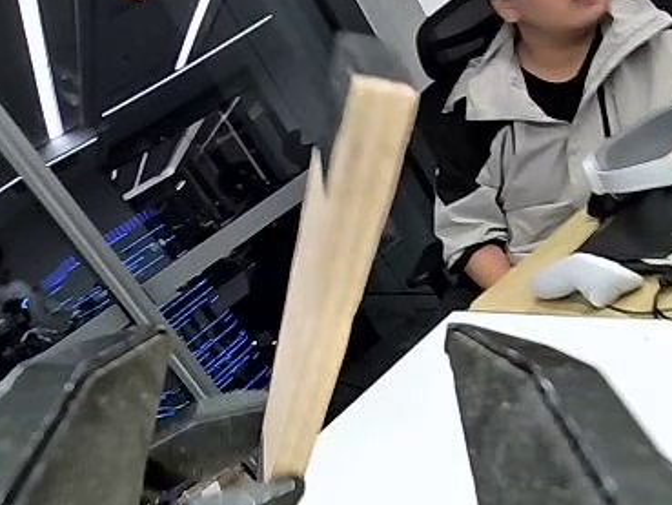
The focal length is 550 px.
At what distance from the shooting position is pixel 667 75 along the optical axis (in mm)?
944

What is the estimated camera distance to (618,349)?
494mm

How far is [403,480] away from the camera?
0.49m

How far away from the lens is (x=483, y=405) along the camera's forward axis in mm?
85

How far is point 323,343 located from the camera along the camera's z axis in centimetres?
8.6

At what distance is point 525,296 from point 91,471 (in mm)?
689

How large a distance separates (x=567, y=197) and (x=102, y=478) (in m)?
1.00

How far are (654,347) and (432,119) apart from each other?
2.146ft

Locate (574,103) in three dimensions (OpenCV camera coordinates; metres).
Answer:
(0.399, -0.248, 0.985)

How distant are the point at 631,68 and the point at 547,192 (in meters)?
0.22

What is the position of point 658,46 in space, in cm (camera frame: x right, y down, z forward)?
(50.9, -32.3, 94.5)

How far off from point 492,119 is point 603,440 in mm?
968

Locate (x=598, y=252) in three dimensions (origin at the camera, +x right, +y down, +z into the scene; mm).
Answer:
(293, 2, 642)

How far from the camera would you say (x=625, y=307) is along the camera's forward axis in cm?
55.7

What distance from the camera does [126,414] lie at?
8.0cm

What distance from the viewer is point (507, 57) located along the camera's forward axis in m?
1.00

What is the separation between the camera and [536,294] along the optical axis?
66.5 cm
